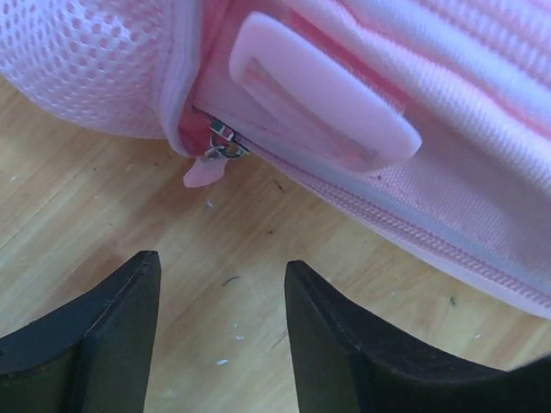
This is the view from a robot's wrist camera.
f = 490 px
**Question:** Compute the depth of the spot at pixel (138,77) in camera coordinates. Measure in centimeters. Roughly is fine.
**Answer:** 11

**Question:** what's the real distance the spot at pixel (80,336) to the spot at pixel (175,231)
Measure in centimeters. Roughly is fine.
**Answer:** 10

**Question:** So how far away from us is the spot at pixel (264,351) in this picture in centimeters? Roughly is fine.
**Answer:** 18

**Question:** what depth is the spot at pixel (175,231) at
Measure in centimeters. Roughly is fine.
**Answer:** 18

